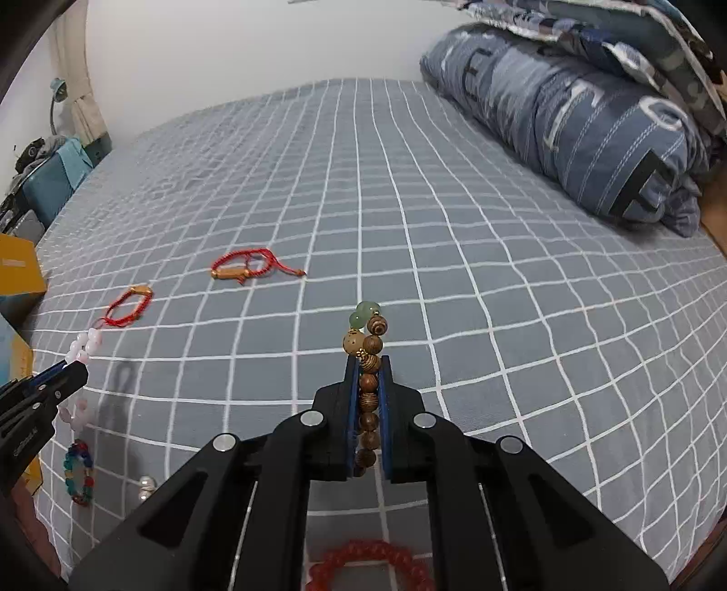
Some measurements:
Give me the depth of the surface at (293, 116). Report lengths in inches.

Approximately 25.3 in

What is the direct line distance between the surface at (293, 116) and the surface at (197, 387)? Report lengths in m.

Approximately 0.742 m

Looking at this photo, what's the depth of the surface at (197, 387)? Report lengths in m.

Approximately 0.175 m

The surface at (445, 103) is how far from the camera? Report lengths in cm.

Approximately 67.6 cm

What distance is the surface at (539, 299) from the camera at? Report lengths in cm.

Approximately 21.4 cm

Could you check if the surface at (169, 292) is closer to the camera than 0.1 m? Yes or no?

No

